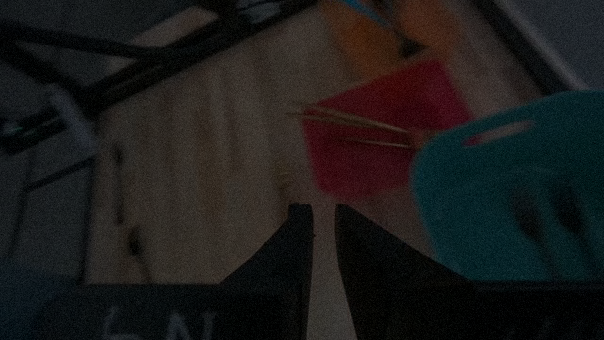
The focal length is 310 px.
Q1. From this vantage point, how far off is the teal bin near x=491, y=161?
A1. 32.6cm.

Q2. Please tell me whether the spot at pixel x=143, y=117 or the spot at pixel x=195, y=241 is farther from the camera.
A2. The spot at pixel x=143, y=117.

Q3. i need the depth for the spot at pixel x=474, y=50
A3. 42.4cm.

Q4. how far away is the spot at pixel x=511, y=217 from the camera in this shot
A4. 33.3cm.

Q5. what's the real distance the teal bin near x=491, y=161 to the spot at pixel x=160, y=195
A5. 48.8cm.

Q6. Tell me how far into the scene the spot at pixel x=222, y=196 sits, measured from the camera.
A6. 48.1cm.

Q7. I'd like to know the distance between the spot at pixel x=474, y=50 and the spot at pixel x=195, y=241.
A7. 49.1cm.

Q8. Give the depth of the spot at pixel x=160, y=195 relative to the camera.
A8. 52.5cm.

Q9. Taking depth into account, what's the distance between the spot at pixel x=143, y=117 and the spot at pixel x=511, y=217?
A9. 64.3cm.

